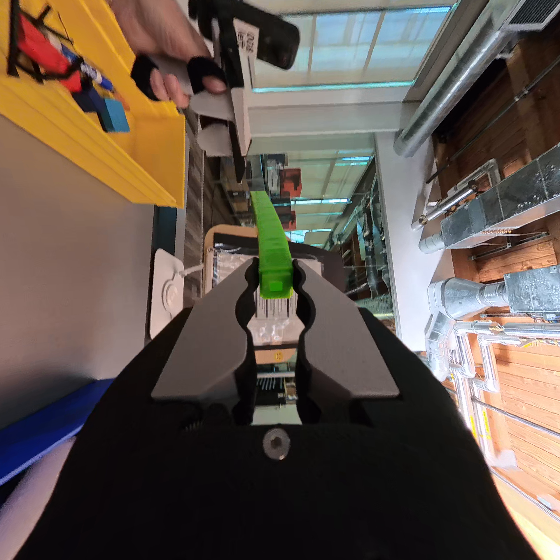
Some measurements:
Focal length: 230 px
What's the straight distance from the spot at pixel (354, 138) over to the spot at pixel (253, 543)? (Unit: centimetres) The distance is about 410.1 cm.
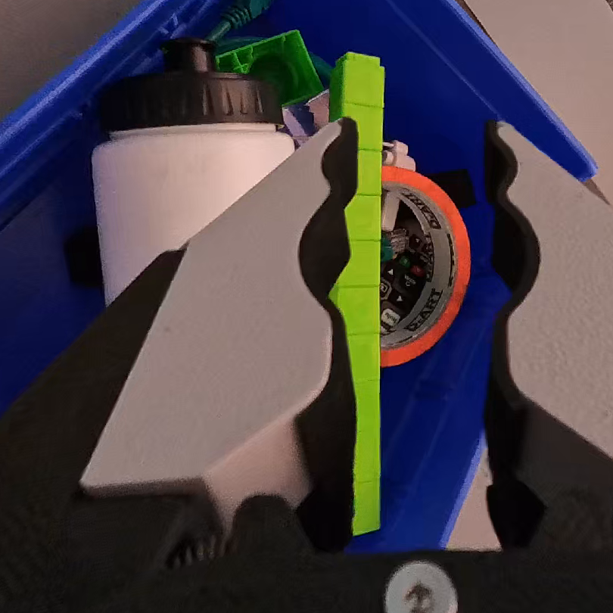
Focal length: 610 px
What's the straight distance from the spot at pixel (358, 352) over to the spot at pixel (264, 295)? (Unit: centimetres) The distance is about 17.8 cm.
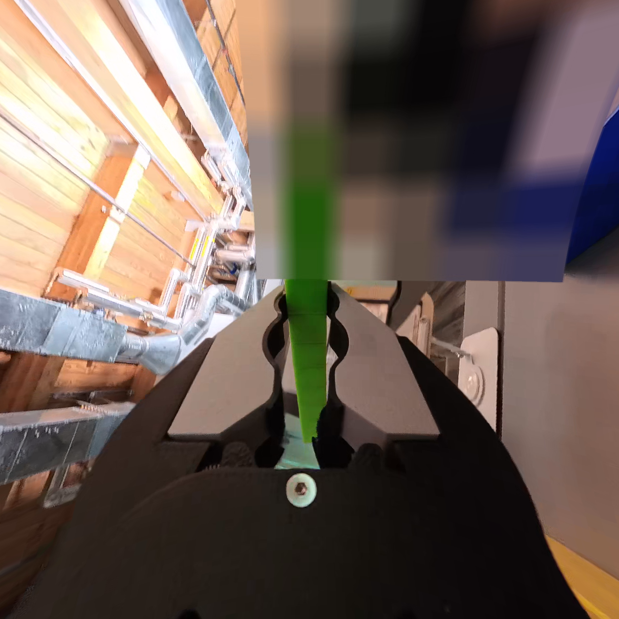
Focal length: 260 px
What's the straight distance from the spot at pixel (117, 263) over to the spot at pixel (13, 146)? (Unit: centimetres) The distance is about 109.5 cm.
